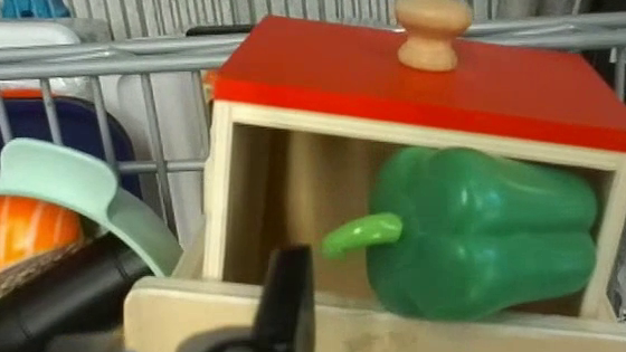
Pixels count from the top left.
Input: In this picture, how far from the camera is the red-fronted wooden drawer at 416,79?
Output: Around 0.225 m.
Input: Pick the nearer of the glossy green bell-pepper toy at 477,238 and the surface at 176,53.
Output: The glossy green bell-pepper toy at 477,238.
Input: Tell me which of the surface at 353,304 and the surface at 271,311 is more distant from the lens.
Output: The surface at 353,304.
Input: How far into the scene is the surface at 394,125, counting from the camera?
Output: Around 0.210 m.
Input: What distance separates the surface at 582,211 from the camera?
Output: Around 0.203 m.
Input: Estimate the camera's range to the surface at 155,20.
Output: Around 0.988 m.
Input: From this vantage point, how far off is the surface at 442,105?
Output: Around 0.207 m.
